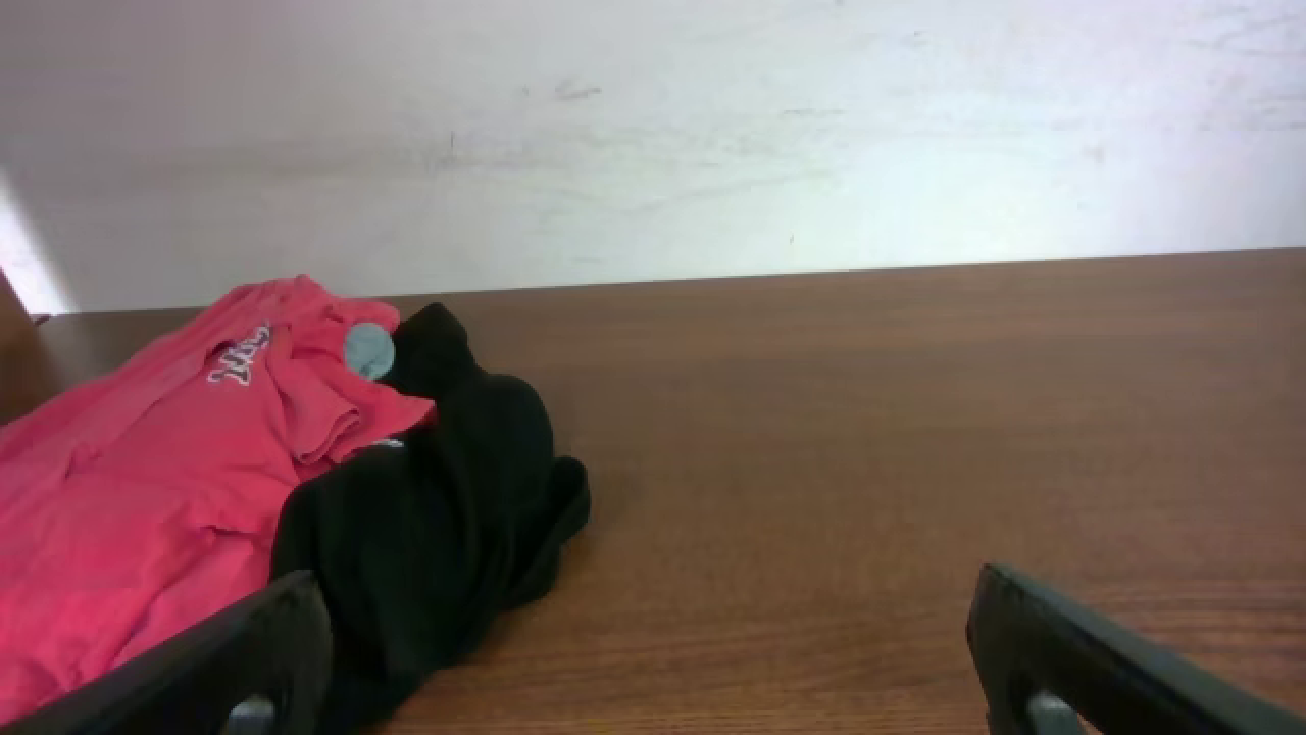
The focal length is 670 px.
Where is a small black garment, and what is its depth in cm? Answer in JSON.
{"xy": [441, 519], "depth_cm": 30.1}
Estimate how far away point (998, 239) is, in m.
0.61
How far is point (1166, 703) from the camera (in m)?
0.06
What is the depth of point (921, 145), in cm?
56.7
